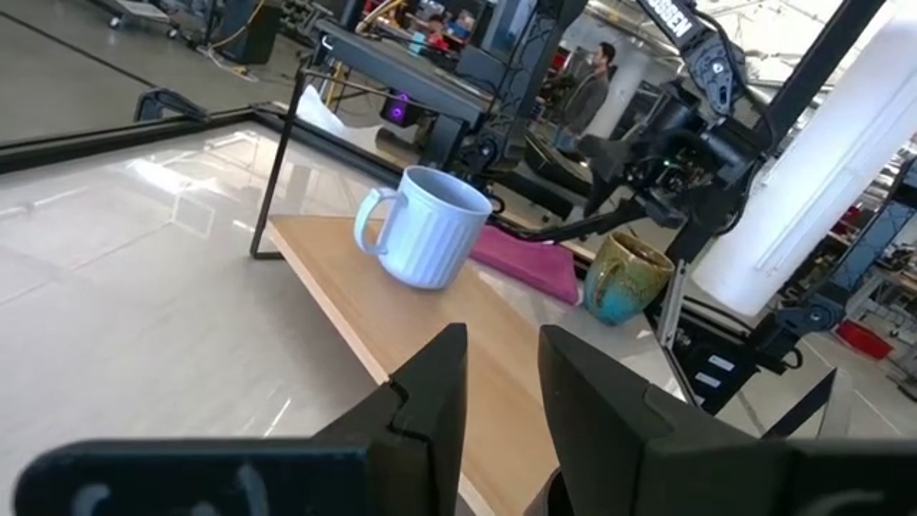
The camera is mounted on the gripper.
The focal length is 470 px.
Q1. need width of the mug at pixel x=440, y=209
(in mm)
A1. 101 millimeters

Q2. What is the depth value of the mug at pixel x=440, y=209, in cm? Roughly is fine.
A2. 38 centimeters

